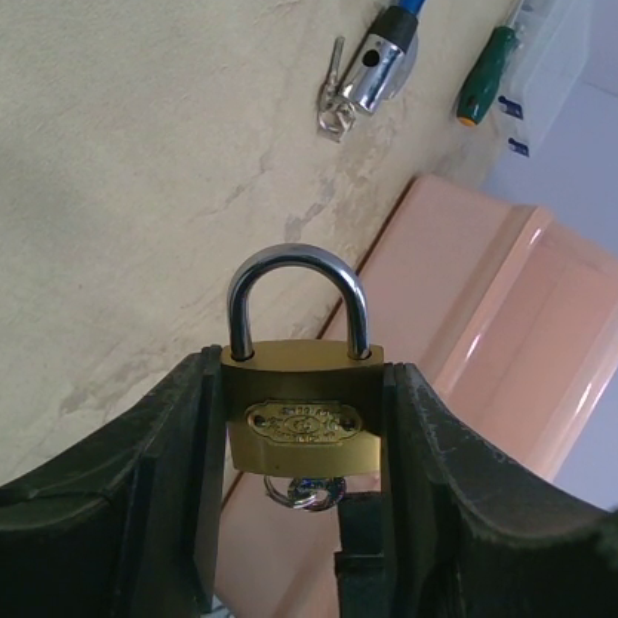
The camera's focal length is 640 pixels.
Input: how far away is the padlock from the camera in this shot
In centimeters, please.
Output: 13.1 cm
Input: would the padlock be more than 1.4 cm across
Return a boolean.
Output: true
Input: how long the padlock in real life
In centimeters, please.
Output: 4.8 cm
